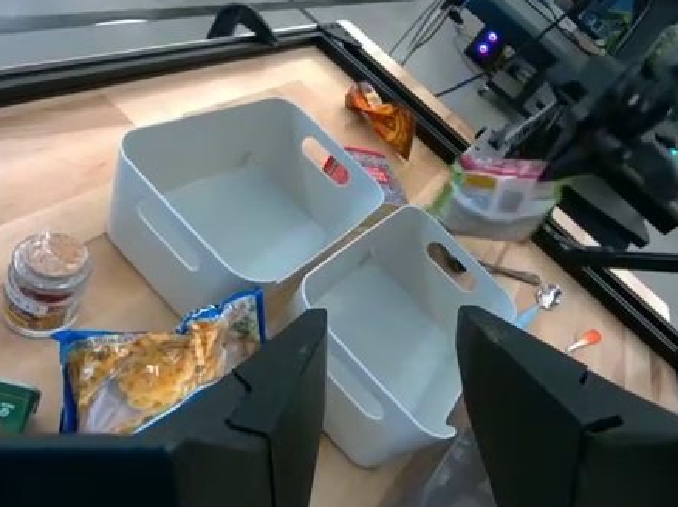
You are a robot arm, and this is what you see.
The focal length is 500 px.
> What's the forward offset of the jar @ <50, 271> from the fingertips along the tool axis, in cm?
14.4
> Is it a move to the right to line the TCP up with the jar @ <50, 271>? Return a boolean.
false
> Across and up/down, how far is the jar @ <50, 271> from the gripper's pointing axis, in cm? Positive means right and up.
(-16.8, -5.0)
